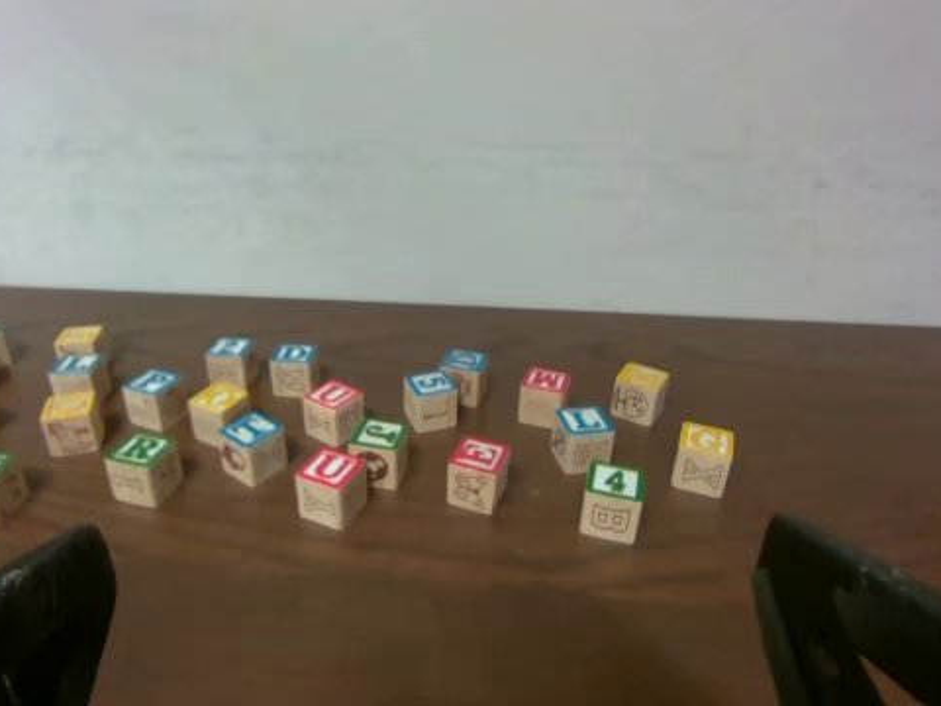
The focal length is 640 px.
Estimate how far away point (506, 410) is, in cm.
46.8
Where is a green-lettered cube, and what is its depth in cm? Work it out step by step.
Location: (379, 440)
Opposite edges: (377, 420), (377, 487)
Apparent size = 487 - 420 = 67 px
Physical size ≈ 4.0 cm
Distance = focal length × physical size / apparent size = 640 × 4.0 / 67 = 38.2 cm
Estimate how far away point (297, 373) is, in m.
0.47
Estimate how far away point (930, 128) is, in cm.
52.0
